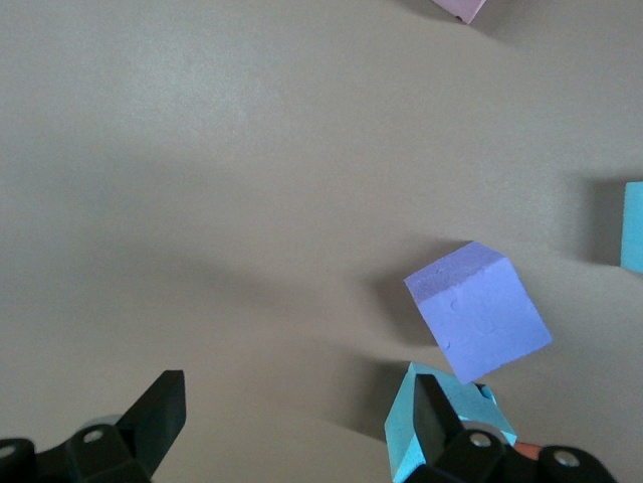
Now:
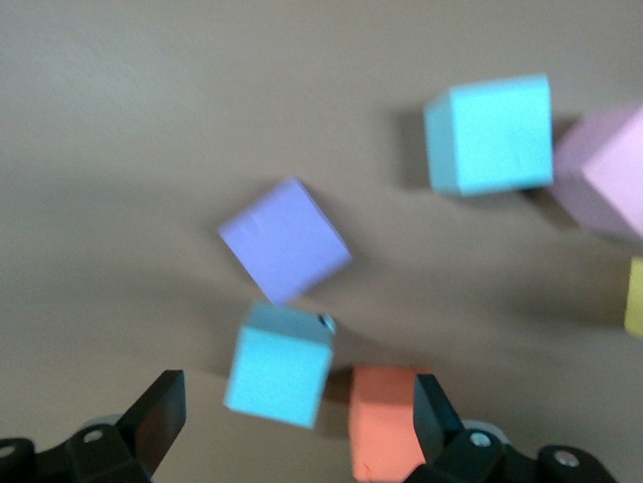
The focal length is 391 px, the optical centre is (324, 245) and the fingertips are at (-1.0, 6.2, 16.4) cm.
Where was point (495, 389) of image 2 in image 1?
out of view
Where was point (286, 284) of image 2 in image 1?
[480, 363]
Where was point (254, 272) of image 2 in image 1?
[445, 346]
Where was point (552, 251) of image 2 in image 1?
out of view
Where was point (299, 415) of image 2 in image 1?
out of view
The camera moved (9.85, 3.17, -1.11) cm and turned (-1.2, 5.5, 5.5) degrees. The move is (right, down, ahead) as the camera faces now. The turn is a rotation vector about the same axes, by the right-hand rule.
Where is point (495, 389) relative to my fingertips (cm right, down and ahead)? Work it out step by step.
Same point in image 1: out of view, so can't triangulate
Depth: about 32.7 cm
Right of the camera: about 14.5 cm
Down from the camera: about 12.2 cm
Offset = (right, down, depth) - fingertips = (14.5, 12.2, 32.7) - (-1.0, 6.2, 16.4) = (15.5, 6.0, 16.3) cm
Between the fingers? no
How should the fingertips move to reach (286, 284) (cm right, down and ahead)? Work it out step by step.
Same point in image 1: (480, 363)
Lens distortion: small
Without the rotation = (480, 363) rotated by (1.2, -5.5, -5.5) degrees = (447, 337)
Shift in x = 447 - 286 = 161 px
Pixels from centre = 447 - 324 = 123 px
Depth = (focal length * move right - pixels from centre * move ahead) / shift = (391 * 9.85 - 123 * (-1.11)) / 161 = (3851.35 - (-136.53)) / 161 = 3987.88 / 161 = 24.8 cm
Right of the camera = (x - centre x) * depth / focal length = (286 - 324) * 24.8 / 391 = -2.4 cm
Down from the camera = (y - centre y) * depth / focal length = (284 - 245) * 24.8 / 391 = 2.5 cm
Offset = (right, down, depth) - fingertips = (-2.4, 2.5, 24.8) - (-1.0, 6.2, 16.4) = (-1.4, -3.7, 8.4) cm
Between the fingers? no
